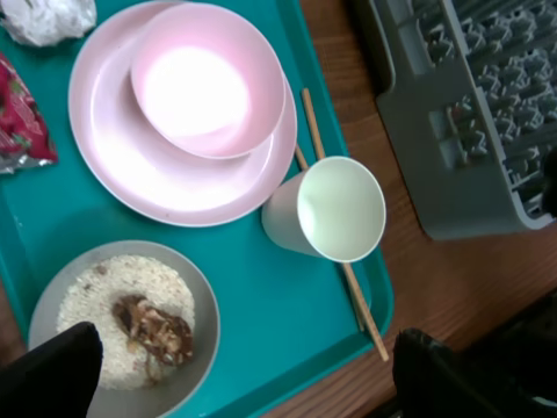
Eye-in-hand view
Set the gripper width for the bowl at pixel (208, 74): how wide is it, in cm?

12.3 centimetres.

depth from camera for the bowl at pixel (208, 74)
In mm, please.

325 millimetres.

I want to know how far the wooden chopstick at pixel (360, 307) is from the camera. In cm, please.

35.4 centimetres.

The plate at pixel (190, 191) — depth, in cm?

31.1 centimetres.

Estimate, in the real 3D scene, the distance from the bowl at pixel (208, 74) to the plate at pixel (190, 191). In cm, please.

10.2 centimetres.

